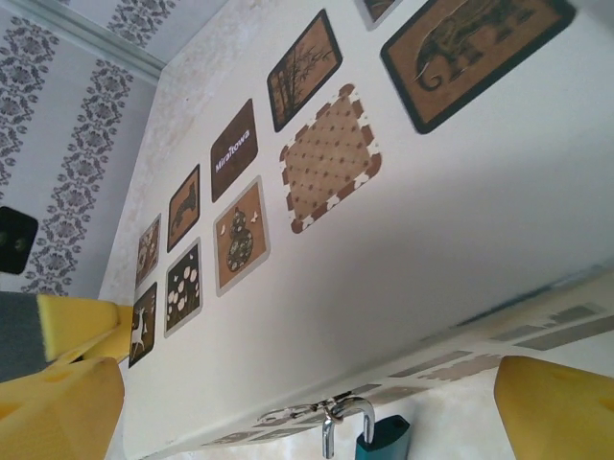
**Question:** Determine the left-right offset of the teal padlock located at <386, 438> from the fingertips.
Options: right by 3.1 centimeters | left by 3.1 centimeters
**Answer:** right by 3.1 centimeters

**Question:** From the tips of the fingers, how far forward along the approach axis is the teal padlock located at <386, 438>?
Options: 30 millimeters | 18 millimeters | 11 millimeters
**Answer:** 30 millimeters

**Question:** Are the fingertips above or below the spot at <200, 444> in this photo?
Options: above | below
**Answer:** above

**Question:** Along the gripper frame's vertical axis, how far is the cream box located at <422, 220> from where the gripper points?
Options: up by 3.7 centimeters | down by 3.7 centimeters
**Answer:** up by 3.7 centimeters

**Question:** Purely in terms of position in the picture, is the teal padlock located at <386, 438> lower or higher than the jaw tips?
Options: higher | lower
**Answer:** lower

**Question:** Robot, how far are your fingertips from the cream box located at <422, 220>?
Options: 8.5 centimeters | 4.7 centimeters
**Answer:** 4.7 centimeters

